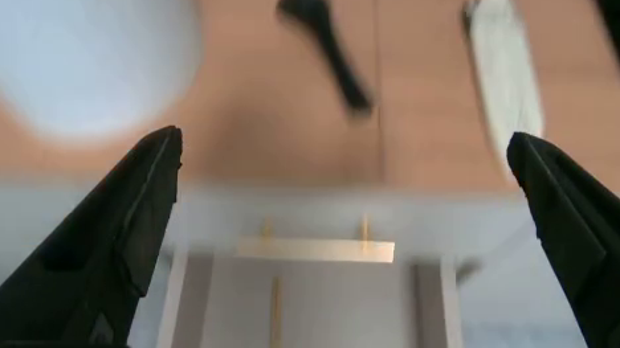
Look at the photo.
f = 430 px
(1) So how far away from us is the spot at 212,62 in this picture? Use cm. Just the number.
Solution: 35.1
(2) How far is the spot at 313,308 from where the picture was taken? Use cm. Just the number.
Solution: 65.1
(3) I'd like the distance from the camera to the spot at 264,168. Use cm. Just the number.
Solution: 30.5
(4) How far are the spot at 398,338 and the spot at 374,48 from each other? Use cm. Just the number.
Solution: 44.1
